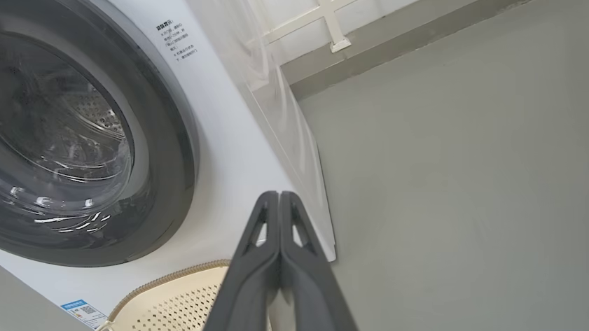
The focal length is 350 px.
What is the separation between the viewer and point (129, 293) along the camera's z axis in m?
0.652

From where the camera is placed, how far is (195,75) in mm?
410

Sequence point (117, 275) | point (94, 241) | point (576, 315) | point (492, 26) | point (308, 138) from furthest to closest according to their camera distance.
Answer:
point (492, 26), point (308, 138), point (117, 275), point (94, 241), point (576, 315)

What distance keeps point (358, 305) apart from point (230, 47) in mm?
429

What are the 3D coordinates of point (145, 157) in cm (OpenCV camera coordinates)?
(-19.4, -1.0, 43.1)

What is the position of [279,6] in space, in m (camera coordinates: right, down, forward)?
(-0.052, -0.545, 1.137)

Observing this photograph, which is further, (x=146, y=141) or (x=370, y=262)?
(x=370, y=262)

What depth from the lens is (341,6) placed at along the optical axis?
3.597 ft

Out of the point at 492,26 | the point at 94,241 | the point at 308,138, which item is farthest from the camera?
the point at 492,26

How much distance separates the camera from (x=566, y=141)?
0.595 metres

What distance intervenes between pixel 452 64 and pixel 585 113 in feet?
1.275

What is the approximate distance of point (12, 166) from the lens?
1.610 ft

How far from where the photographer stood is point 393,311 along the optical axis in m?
0.511

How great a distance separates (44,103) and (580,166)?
0.802 m

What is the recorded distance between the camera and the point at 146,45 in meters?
0.371

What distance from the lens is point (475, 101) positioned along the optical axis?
79.1cm

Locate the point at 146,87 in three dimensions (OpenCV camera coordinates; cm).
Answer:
(-16.7, -8.8, 36.9)

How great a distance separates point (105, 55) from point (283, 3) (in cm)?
91.3

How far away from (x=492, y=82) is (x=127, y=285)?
90.4 centimetres

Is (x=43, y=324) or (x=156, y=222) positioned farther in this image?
(x=43, y=324)

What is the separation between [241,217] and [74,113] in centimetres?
28.9

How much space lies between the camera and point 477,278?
0.493m

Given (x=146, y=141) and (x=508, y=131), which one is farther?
(x=508, y=131)
